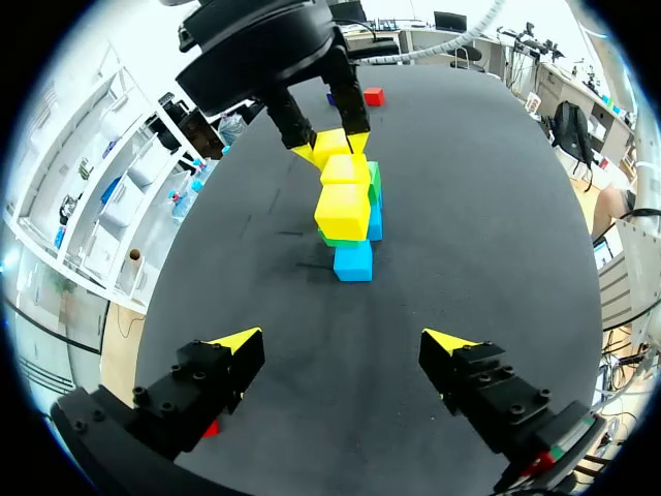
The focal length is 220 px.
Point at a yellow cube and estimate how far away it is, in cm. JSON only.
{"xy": [343, 207], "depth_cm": 14.1}
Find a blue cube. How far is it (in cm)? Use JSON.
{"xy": [352, 266], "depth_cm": 18.4}
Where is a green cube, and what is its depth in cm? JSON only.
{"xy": [377, 188], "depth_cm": 20.0}
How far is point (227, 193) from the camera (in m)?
0.328
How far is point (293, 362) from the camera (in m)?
0.186
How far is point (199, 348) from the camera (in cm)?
6.9
